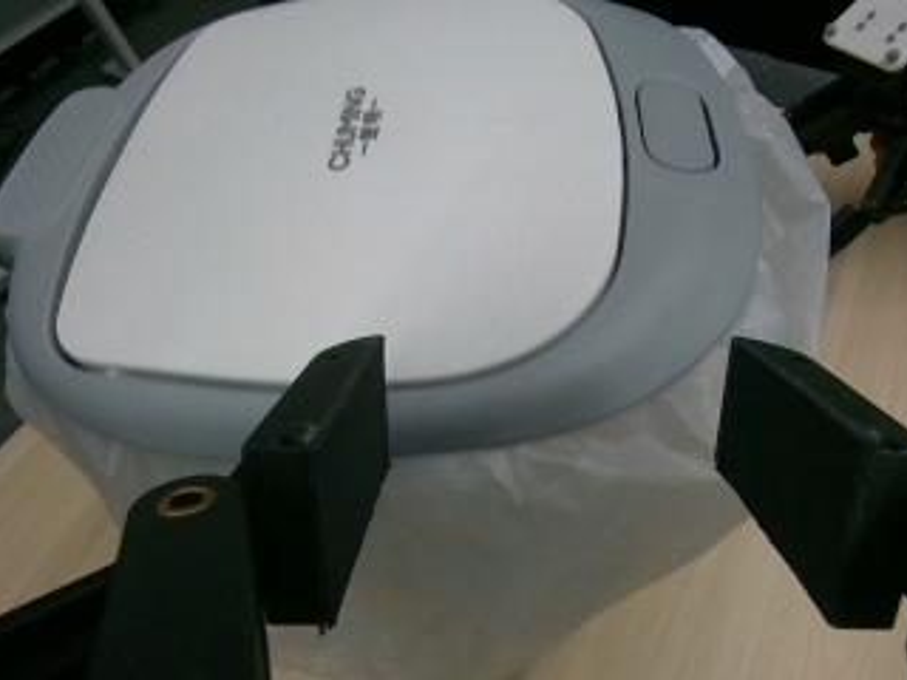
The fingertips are 26.8 cm off the work surface.
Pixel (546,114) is 24.9 cm above the work surface.
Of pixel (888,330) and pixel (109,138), pixel (888,330) is lower.
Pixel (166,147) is 25.1 cm above the work surface.
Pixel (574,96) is 24.9 cm above the work surface.
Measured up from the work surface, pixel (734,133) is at 24.4 cm.
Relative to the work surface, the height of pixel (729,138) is 24.5 cm.
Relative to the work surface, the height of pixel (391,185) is 25.0 cm.
